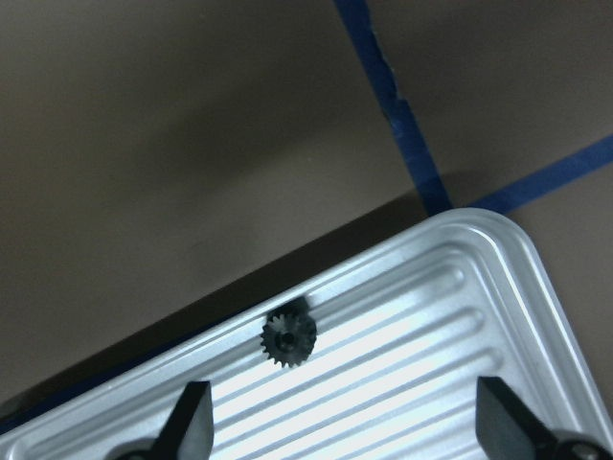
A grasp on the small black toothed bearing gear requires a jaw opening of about 2 centimetres.
